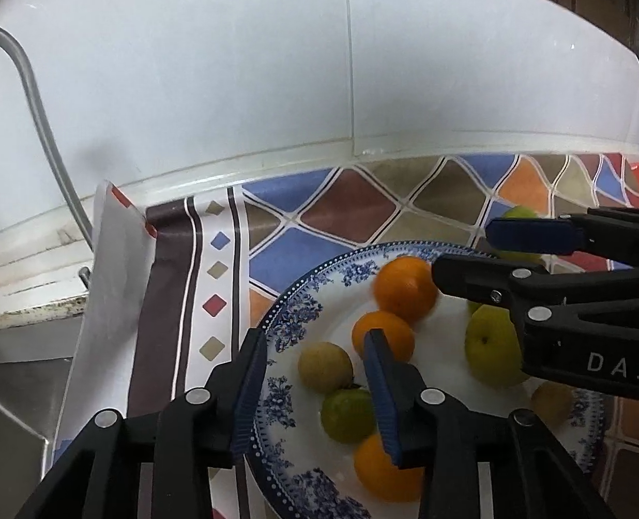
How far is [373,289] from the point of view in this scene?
0.691 ft

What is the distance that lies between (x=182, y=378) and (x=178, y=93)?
21.5 centimetres

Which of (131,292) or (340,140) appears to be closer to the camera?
(131,292)

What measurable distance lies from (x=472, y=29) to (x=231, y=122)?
253 millimetres

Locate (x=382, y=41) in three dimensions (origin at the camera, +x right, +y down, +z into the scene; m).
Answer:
(0.056, -0.190, 0.225)

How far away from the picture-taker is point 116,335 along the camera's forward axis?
6.92 inches

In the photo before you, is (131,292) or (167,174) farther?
(167,174)

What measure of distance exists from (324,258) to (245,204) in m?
0.082

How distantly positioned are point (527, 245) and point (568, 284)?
0.076 m

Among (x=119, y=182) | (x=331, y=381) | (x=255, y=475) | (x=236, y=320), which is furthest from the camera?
(x=119, y=182)

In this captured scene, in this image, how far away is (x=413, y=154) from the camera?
0.942 feet

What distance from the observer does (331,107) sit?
0.259m

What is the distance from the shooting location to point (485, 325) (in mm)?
143

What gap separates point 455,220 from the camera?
10.88 inches

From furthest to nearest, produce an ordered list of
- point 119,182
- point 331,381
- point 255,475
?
point 119,182, point 331,381, point 255,475

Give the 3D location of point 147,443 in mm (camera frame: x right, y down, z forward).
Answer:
(-44, 48, 63)

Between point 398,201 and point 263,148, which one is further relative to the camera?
point 398,201

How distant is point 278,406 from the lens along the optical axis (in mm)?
147

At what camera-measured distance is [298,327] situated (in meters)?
0.186

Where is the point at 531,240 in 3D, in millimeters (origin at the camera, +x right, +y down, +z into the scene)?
(112, -10, 140)

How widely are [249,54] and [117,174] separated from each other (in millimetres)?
160

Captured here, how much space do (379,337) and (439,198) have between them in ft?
0.745

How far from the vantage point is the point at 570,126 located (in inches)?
12.73
